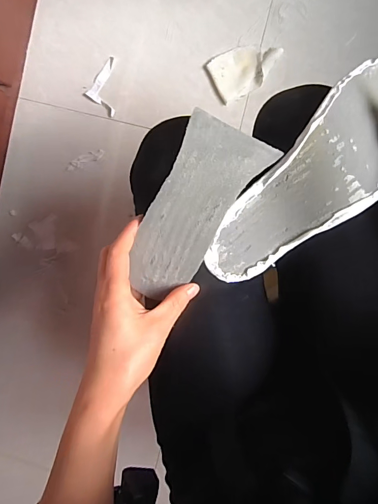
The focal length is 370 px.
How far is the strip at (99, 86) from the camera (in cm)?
79.4
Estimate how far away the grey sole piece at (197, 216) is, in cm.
32.3
